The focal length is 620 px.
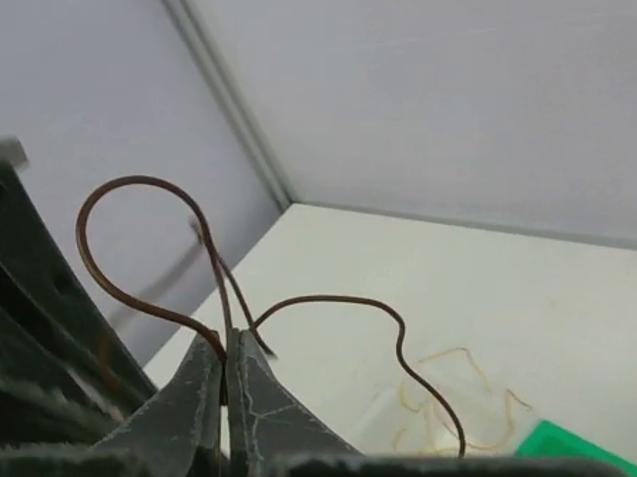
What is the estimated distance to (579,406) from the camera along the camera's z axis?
1.816 ft

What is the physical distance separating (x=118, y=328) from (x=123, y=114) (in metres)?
0.291

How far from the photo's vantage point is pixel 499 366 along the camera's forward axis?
0.614m

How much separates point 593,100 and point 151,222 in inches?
21.62

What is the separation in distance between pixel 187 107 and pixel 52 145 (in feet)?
0.693

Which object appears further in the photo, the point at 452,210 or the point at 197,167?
the point at 197,167

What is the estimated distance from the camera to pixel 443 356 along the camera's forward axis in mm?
644

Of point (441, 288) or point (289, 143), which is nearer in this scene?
point (441, 288)

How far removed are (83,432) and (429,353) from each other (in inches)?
20.98

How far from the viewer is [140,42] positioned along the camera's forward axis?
31.49 inches

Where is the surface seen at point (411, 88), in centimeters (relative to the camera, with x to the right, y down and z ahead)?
(10.0, -16.6, 71.6)

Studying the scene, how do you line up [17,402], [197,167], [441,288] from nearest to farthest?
1. [17,402]
2. [441,288]
3. [197,167]

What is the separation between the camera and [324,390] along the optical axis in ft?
2.201

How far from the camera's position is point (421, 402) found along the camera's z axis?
55.8cm

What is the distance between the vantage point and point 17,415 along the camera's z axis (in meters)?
0.159

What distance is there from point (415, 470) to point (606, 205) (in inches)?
27.73

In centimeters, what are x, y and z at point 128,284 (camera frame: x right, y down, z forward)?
(-26.6, 6.4, 83.3)

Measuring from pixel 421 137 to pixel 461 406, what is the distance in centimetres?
32.3

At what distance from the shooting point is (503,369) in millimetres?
609

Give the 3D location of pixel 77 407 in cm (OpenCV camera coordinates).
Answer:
(-6.5, 4.6, 15.8)

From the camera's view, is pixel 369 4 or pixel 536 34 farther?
pixel 369 4

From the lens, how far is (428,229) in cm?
81.1

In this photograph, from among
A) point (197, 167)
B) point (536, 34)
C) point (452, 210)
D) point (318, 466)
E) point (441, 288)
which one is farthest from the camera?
point (197, 167)
